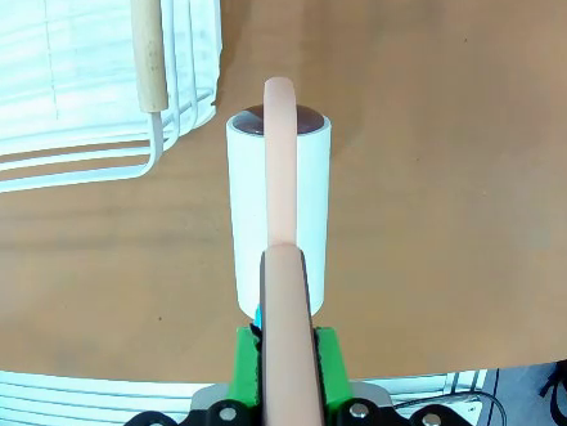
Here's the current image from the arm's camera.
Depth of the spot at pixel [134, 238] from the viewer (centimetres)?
I'd say 39.3 centimetres.
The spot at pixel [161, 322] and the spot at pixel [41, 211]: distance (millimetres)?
Roughly 153 millimetres in a straight line.
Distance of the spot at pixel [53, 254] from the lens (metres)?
Approximately 0.402 metres.
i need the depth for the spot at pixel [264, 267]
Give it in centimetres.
Approximately 16.1 centimetres.
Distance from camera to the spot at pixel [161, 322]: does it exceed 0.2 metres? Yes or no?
Yes
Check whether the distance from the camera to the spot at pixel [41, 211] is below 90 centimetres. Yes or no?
Yes
